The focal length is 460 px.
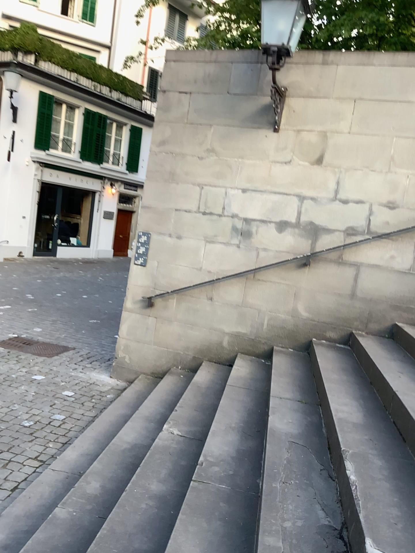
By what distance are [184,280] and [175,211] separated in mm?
714

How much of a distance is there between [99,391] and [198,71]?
331 centimetres

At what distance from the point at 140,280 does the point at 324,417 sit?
8.83 feet

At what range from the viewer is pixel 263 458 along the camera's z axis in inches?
88.2

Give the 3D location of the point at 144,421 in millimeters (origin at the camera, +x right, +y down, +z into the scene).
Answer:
(-450, 1096, 3355)

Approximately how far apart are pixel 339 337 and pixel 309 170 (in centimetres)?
155

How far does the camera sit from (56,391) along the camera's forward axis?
4340 millimetres

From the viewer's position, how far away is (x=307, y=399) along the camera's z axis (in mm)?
3061

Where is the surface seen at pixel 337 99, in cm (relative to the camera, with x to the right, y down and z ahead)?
(118, -155, 418)

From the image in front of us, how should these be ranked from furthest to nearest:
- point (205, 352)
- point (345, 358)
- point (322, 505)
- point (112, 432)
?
1. point (205, 352)
2. point (345, 358)
3. point (112, 432)
4. point (322, 505)

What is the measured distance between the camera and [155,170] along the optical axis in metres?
4.81

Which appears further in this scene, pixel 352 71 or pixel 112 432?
pixel 352 71

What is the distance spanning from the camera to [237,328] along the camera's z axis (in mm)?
4539

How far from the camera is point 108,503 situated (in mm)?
2385

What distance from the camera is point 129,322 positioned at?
194 inches

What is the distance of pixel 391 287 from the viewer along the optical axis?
4.07m

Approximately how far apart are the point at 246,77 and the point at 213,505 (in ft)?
12.4

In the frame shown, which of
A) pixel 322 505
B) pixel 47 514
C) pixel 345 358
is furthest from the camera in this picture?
pixel 345 358

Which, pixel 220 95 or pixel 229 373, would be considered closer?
pixel 229 373

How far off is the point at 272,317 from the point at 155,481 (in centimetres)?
232

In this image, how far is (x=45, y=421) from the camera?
3.70 metres

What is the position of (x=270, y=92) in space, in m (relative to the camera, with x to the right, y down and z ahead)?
(0.60, -1.67, 4.36)
